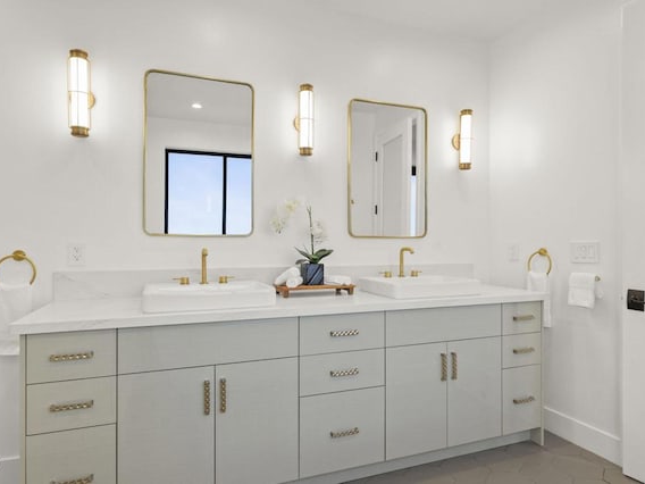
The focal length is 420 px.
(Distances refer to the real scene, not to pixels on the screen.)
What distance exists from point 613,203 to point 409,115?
128 cm

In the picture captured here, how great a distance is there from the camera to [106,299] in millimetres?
2070

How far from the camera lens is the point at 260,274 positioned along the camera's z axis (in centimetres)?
239

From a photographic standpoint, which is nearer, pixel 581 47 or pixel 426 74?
pixel 581 47

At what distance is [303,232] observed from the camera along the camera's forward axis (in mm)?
2518

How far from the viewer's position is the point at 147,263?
7.17ft

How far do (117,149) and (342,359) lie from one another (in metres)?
1.54

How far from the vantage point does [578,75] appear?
8.03 ft

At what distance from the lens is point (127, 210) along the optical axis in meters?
2.15

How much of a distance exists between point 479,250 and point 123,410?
2.42 meters

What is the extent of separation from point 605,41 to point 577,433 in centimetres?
218

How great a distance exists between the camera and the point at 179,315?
1.67 metres

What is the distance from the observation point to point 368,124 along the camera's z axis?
267cm

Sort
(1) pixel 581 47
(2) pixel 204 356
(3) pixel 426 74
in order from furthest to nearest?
1. (3) pixel 426 74
2. (1) pixel 581 47
3. (2) pixel 204 356

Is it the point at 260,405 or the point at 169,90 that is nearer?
the point at 260,405

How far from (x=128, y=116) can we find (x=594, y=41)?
2552mm

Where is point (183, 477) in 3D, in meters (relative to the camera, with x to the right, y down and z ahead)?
(-0.56, 0.95, 1.69)

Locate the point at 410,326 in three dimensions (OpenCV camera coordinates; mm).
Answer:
(434, 418, 2094)

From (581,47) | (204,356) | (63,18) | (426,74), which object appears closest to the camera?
(204,356)

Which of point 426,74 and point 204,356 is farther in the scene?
point 426,74

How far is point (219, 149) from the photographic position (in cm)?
232

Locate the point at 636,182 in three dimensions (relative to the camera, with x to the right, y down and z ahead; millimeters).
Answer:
(1518, -289, 2073)

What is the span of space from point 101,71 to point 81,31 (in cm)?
21
